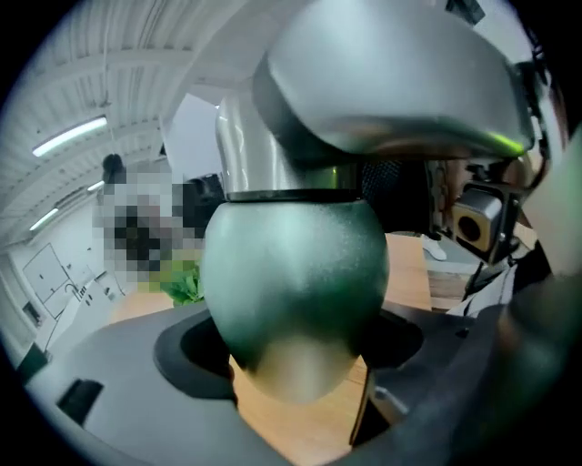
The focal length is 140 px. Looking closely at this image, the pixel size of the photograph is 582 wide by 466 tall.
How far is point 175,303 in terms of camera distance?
21.8 cm

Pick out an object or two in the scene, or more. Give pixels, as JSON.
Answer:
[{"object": "travel cup", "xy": [292, 265]}]

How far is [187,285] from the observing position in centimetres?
23.9
